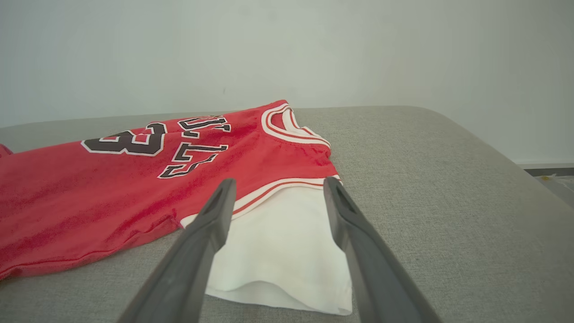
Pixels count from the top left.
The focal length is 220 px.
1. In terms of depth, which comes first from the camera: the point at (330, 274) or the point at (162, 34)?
the point at (330, 274)
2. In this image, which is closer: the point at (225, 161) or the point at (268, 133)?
the point at (225, 161)
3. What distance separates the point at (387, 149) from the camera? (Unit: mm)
306mm
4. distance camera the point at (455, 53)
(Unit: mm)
544mm
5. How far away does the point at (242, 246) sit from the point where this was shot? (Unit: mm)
184mm
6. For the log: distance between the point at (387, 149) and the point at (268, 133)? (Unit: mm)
168mm
